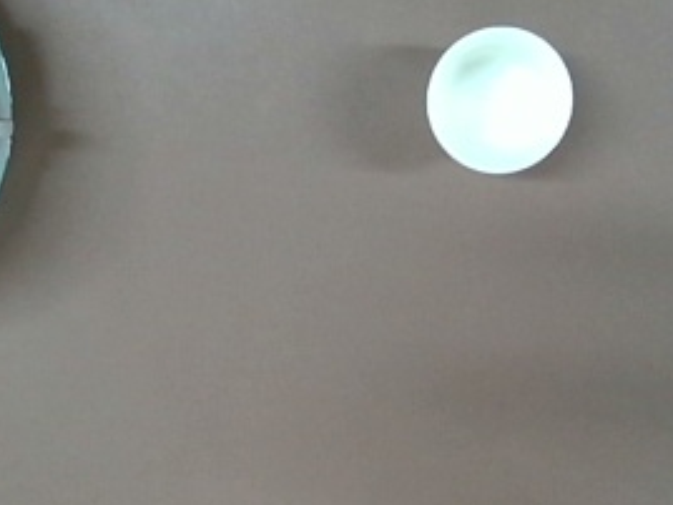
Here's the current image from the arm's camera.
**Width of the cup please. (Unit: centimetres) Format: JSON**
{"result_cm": 7.8}

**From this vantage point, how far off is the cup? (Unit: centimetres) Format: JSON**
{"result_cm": 52.9}

